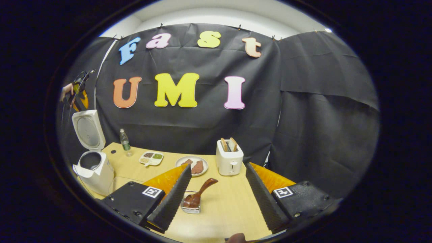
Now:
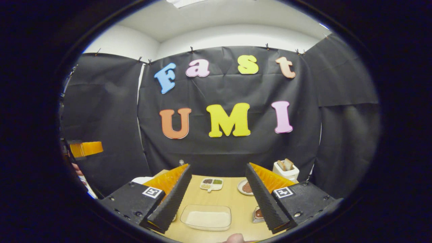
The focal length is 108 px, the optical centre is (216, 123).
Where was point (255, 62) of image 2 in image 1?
[218, 37]
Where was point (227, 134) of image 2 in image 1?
[173, 104]
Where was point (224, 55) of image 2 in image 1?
[189, 30]
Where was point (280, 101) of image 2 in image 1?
[236, 76]
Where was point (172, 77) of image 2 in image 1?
[133, 49]
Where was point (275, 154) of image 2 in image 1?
[223, 132]
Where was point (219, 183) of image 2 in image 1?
[159, 157]
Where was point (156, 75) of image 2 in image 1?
[120, 49]
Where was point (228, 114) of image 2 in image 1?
[176, 83]
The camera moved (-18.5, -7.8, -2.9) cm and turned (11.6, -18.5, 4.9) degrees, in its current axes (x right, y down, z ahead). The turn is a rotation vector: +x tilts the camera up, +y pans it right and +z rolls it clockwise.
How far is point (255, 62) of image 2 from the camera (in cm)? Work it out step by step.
In image 1: (218, 37)
Lens distortion: too large to triangulate
Estimated depth ≈ 89.3 cm
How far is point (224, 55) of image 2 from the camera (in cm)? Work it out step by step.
In image 1: (189, 30)
Lens distortion: too large to triangulate
Estimated depth ≈ 93.8 cm
